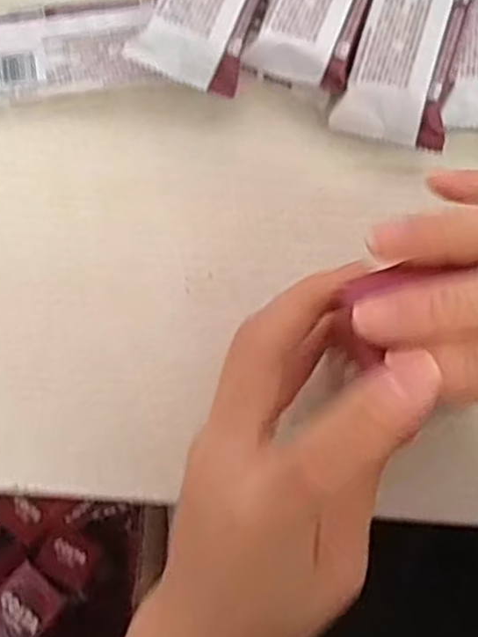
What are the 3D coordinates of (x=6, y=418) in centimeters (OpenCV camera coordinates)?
(-10.1, 4.1, 32.7)

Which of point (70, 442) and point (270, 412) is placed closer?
point (270, 412)

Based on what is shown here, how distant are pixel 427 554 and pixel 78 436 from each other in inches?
8.55

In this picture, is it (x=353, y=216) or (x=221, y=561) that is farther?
(x=353, y=216)

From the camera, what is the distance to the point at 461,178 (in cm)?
23.7

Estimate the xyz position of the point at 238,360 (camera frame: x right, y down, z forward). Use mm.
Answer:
(0, 12, 235)

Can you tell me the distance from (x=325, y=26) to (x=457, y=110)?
7.6cm

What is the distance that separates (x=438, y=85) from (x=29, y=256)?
0.208 m

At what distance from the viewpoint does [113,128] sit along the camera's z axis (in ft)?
1.125

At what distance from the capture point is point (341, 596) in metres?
0.249

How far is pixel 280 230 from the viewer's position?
332 millimetres

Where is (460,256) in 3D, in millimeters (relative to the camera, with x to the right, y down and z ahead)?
(68, -19, 210)

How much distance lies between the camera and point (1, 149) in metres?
0.345

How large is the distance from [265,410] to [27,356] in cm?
14.4

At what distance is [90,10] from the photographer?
0.328 meters

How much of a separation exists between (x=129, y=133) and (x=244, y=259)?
0.284 feet

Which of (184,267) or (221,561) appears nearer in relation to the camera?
(221,561)

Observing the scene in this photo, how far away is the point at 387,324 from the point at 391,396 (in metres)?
0.022

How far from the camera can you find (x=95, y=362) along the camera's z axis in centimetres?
33.1

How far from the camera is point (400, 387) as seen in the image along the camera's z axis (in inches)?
7.56

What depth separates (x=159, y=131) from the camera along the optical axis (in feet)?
1.125
